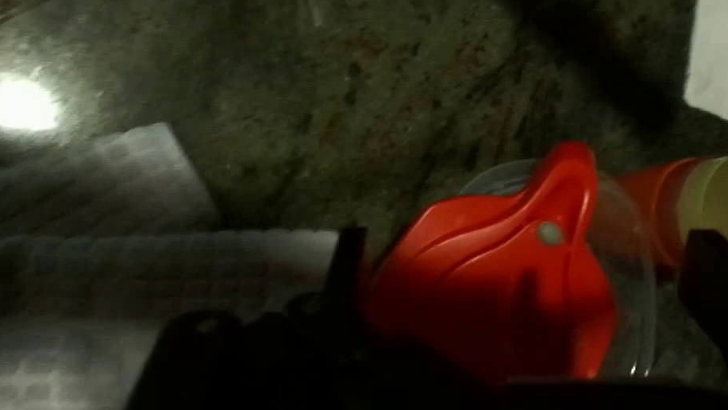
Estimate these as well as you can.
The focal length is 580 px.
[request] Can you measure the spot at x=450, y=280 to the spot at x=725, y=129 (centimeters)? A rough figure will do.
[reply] 37
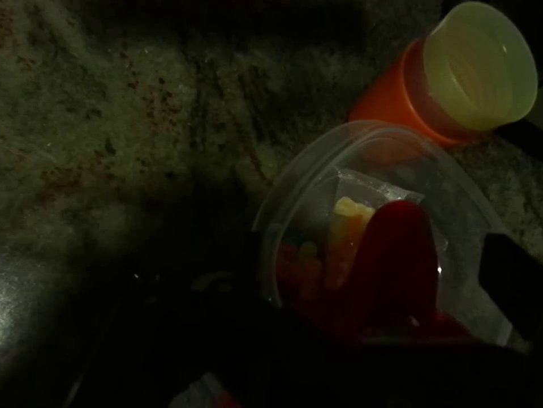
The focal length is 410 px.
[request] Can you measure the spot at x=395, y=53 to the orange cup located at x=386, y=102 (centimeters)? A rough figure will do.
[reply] 13
